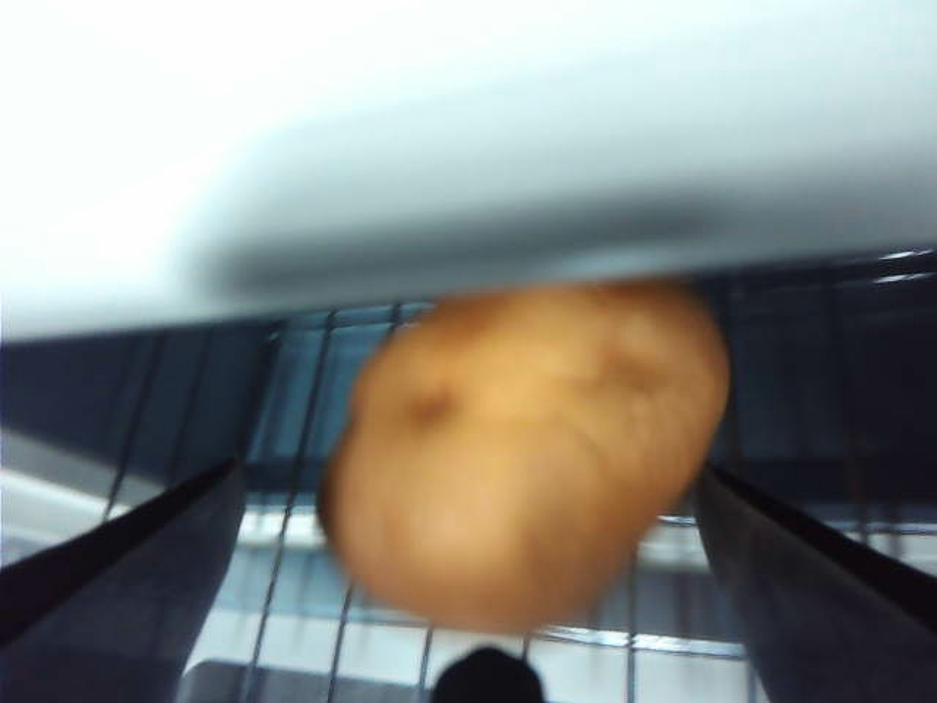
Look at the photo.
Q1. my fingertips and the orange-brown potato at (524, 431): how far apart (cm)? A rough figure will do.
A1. 3

